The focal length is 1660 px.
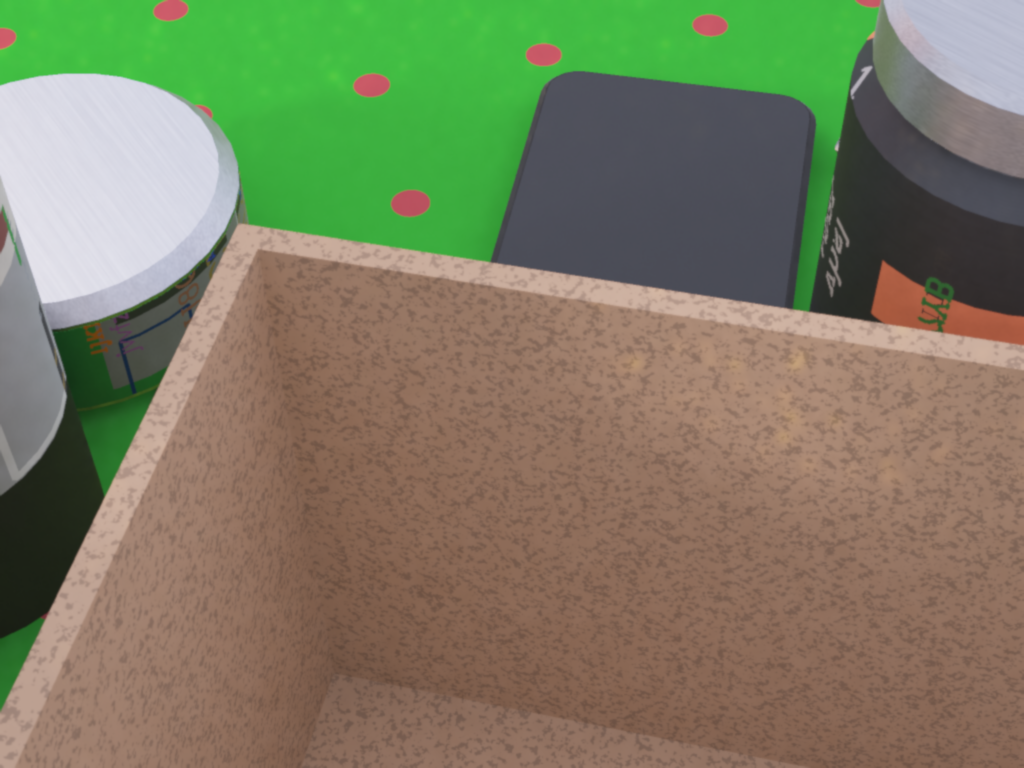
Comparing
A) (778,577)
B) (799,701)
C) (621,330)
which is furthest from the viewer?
(799,701)

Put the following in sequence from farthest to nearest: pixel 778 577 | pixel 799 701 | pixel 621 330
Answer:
pixel 799 701
pixel 778 577
pixel 621 330

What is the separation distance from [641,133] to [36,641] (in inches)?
10.32

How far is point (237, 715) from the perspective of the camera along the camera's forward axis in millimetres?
268

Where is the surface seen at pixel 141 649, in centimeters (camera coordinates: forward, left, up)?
(21.9, 4.9, -3.5)

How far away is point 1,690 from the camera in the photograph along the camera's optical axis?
0.330m

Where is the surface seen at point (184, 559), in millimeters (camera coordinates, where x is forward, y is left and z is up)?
(230, 45, -24)

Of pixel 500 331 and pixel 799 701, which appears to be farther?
pixel 799 701

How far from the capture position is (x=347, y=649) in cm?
32.0

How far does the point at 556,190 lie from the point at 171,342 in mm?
103

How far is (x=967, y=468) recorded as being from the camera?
240 mm

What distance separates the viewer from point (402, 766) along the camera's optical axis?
1.032 feet

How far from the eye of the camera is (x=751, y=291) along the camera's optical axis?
0.387 m

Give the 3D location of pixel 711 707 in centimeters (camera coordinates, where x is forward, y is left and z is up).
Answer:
(30.5, -3.7, -5.9)

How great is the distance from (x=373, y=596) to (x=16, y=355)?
0.078 m

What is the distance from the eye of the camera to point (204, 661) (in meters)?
0.246

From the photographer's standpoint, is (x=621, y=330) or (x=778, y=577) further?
(x=778, y=577)

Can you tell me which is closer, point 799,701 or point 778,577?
point 778,577

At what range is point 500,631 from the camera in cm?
30.2

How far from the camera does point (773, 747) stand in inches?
12.23

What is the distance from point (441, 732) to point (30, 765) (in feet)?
0.451

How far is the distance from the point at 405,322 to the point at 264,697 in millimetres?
77

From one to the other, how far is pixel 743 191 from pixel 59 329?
0.167 meters
